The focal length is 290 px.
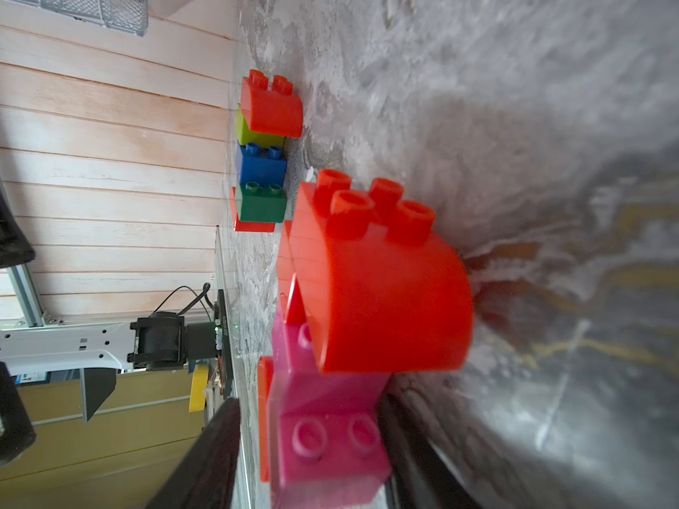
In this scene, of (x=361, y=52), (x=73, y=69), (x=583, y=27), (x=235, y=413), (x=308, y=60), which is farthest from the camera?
(x=73, y=69)

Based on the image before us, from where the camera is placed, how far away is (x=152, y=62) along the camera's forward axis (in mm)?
483

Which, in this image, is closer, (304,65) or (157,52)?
(304,65)

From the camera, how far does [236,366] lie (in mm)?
415

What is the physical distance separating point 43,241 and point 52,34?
0.395 metres

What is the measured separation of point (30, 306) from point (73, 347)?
0.403 m

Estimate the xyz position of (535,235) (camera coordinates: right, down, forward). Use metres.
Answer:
(0.038, -0.004, 0.060)

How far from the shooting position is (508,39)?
64mm

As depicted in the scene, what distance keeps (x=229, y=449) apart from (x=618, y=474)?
8.0 centimetres

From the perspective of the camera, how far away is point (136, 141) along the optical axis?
0.540 meters

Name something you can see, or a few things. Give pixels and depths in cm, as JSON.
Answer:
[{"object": "pink brick", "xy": [326, 435], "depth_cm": 7.4}]

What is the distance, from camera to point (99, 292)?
26.83 inches

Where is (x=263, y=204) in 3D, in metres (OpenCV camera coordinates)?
(-0.054, -0.033, 0.195)

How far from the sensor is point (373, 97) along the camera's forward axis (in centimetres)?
10.8

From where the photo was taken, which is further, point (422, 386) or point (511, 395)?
point (422, 386)

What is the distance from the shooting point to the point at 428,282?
0.205 feet

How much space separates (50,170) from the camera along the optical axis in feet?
1.661
